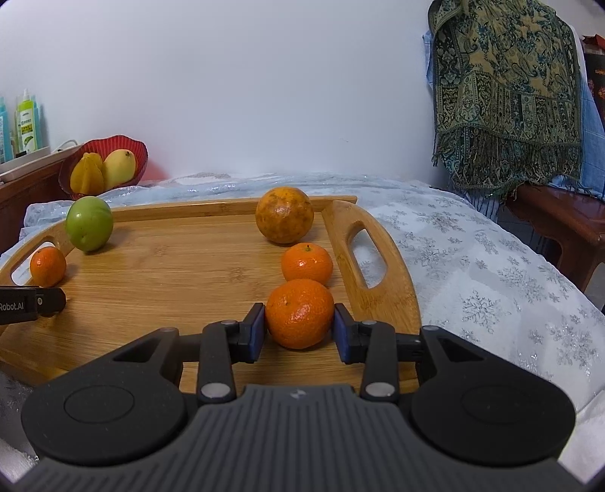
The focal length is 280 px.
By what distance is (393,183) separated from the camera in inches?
19.85

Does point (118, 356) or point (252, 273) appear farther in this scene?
point (252, 273)

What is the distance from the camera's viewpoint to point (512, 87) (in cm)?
48.2

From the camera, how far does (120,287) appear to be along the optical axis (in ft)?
0.658

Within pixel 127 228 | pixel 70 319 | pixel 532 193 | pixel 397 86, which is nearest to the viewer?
pixel 70 319

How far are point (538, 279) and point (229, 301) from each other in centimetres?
31.9

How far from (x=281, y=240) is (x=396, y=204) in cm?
22.3

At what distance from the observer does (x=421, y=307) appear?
19.6 cm

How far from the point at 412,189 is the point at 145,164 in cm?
54.5

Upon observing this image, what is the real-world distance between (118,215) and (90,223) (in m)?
0.087

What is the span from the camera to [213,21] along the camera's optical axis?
19.52 inches

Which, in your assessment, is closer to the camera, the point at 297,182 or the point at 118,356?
the point at 118,356

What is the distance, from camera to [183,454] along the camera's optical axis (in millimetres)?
36

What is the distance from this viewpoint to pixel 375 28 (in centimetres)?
52.1

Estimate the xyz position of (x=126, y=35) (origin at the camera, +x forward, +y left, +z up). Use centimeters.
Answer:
(47.4, 45.0, 53.7)

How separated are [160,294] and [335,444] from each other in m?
0.193

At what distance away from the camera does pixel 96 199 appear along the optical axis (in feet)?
0.792

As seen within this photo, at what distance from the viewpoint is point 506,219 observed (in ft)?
1.815

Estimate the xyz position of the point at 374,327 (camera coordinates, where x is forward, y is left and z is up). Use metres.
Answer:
(0.094, -0.026, -0.030)

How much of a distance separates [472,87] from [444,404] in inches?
26.19

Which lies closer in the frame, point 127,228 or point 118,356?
point 118,356

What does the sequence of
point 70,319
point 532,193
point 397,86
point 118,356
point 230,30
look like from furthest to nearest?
1. point 397,86
2. point 230,30
3. point 532,193
4. point 70,319
5. point 118,356

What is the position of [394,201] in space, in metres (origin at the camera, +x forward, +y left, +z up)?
(0.418, -0.146, 0.063)
